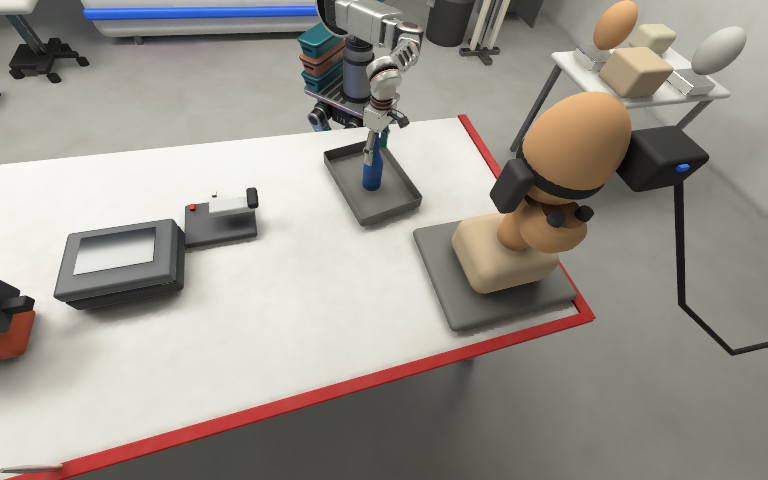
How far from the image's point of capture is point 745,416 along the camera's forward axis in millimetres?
1656

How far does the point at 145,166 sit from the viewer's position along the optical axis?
1158 mm

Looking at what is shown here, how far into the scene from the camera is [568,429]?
1.537 metres

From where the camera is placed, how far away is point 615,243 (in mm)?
2184

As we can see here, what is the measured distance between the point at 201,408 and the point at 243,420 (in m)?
0.109

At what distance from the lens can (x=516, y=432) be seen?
1.508 m

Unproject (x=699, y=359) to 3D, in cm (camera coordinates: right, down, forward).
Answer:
(173.0, 65.5, 179.7)

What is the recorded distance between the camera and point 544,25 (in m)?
3.903

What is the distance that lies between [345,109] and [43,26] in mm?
3143

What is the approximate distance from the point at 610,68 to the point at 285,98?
2.216m

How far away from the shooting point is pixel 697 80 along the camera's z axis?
1855 mm

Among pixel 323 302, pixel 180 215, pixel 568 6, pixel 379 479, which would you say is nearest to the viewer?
pixel 323 302

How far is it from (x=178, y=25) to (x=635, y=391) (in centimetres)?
411.9

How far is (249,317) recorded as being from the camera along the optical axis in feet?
2.981

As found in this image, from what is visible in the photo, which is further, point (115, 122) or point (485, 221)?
point (115, 122)

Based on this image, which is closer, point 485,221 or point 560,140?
point 560,140

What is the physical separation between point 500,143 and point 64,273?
2643 millimetres

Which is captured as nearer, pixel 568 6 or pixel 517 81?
pixel 517 81

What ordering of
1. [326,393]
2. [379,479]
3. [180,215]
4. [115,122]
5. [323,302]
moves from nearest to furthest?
[326,393]
[323,302]
[180,215]
[379,479]
[115,122]

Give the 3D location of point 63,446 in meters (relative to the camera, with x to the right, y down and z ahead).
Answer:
(-0.699, 0.450, 0.715)

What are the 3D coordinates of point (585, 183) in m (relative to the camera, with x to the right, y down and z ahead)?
(0.396, -0.111, 0.644)

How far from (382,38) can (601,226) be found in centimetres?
196.4

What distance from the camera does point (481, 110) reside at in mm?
2840
